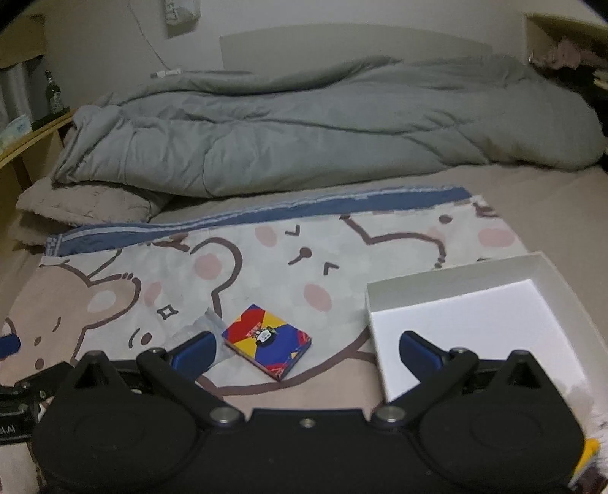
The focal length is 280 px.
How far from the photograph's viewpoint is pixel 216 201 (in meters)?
0.616

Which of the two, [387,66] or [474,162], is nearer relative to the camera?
[474,162]

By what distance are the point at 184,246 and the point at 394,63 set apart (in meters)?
0.922

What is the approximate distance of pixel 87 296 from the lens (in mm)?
388

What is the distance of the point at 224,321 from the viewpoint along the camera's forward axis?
34.6 cm

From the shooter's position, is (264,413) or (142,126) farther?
(142,126)

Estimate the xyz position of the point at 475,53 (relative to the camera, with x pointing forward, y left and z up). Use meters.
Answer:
(0.708, -0.632, 0.795)

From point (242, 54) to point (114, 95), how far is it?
495 millimetres

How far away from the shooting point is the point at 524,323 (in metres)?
0.279

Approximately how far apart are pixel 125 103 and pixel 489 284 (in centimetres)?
99.1

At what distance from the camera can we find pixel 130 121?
1.798 feet

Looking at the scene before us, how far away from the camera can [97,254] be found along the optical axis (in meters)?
0.455

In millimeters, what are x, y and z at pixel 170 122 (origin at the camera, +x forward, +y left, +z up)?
(580, 349, 350)

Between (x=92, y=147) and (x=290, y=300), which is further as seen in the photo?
(x=92, y=147)

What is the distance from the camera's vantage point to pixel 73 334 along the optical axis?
32.9 centimetres

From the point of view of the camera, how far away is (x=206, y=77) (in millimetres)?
681

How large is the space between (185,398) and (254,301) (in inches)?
12.19

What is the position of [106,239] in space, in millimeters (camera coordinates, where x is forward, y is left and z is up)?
(478, 426, 46)

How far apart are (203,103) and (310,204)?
0.453 meters

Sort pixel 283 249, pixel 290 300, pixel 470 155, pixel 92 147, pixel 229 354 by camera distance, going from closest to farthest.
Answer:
1. pixel 229 354
2. pixel 290 300
3. pixel 283 249
4. pixel 92 147
5. pixel 470 155

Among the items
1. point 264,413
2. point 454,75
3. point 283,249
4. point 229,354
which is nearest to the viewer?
point 264,413

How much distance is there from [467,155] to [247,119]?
1.878ft

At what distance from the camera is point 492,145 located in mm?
589
